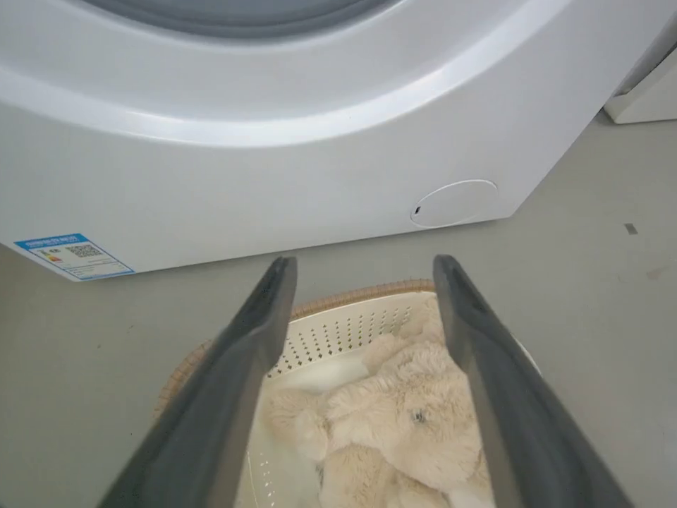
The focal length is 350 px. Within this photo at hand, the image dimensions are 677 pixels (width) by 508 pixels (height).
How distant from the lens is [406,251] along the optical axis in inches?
19.87

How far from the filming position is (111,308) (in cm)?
47.9

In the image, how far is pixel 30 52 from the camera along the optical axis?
8.60 inches

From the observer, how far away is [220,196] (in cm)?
34.6

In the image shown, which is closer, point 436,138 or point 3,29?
point 3,29

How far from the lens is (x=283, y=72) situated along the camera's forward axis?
0.26 m

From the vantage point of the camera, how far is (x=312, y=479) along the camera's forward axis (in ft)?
1.26

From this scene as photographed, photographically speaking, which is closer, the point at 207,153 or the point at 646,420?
the point at 207,153

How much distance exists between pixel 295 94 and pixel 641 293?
0.55m

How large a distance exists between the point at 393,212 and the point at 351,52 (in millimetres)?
212

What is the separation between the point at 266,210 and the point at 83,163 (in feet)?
0.52

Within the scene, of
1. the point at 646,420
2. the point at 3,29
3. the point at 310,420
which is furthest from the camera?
the point at 646,420

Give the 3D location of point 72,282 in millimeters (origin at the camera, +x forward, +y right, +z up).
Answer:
(496, -361, -39)

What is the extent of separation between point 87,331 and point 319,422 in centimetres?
35.8

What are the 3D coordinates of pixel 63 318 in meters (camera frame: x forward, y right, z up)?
(0.475, -0.356, -0.084)

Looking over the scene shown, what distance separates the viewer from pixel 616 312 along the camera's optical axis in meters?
0.46

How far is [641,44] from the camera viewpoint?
24.0 centimetres

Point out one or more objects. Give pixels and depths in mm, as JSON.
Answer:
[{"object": "basket", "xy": [360, 297], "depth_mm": 319}, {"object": "plush toy", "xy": [409, 416], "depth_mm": 259}]
